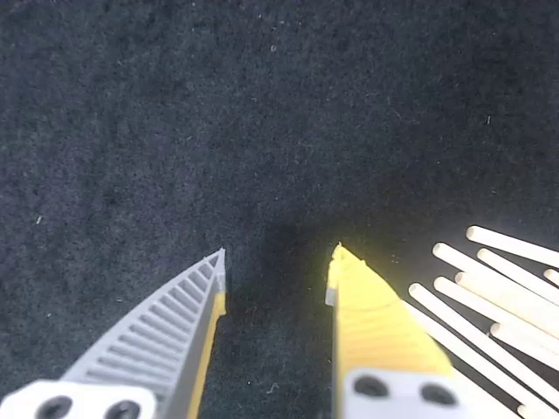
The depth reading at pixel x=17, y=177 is 0.14 meters.
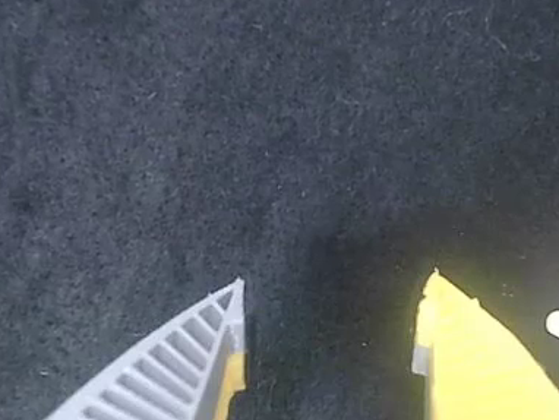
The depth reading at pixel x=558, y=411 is 0.09 meters.
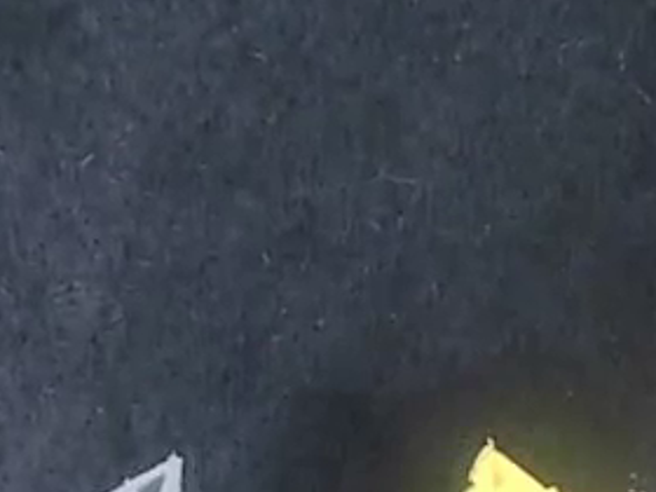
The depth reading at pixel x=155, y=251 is 0.14 meters.
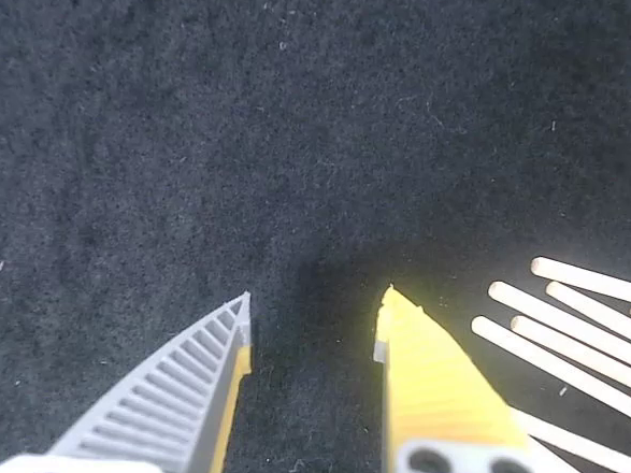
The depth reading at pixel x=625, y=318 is 0.15 meters.
